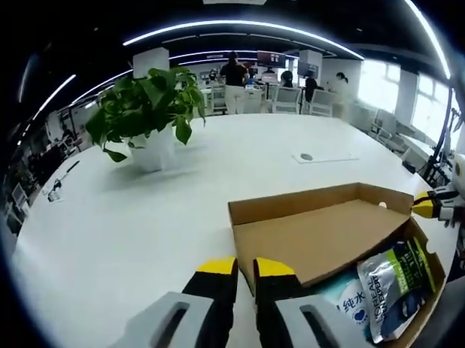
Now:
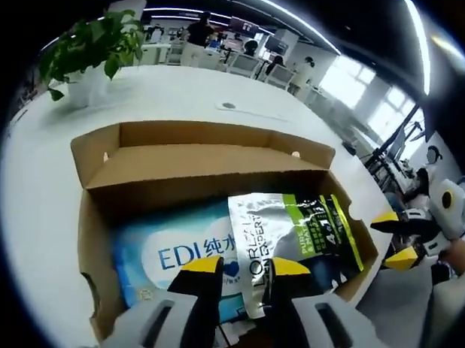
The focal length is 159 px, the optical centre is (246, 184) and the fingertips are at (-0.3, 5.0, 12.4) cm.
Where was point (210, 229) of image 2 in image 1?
[345, 292]
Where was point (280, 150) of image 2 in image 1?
[367, 201]
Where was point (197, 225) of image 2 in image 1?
[335, 292]
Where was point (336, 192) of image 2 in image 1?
[417, 234]
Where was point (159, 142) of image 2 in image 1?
[272, 216]
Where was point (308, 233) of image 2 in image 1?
[403, 276]
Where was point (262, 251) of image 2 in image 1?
[380, 299]
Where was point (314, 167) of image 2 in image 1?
[401, 218]
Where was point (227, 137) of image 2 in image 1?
[326, 200]
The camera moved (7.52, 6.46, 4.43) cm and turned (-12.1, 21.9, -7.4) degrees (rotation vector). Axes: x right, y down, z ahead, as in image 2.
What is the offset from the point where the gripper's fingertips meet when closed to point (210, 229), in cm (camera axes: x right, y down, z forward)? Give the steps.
Match in image 1: (345, 292)
Lens distortion: too large to triangulate
Depth: about 13.8 cm
Right of the camera: about -3.3 cm
Down from the camera: about 4.1 cm
From the fingertips = (right, down, depth) - fingertips = (-3.3, 4.1, 13.8) - (-0.3, 5.0, 12.4) = (-3.0, -0.9, 1.4) cm
Would the fingertips close on that exact spot? maybe
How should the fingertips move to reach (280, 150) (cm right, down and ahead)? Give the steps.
Match in image 1: (367, 201)
Lens distortion: too large to triangulate
Depth: about 31.1 cm
Right of the camera: about 6.8 cm
Down from the camera: about -6.9 cm
From the fingertips = (right, down, depth) - fingertips = (6.8, -6.9, 31.1) - (-0.3, 5.0, 12.4) = (7.1, -11.9, 18.7) cm
Would the fingertips close on that exact spot? no
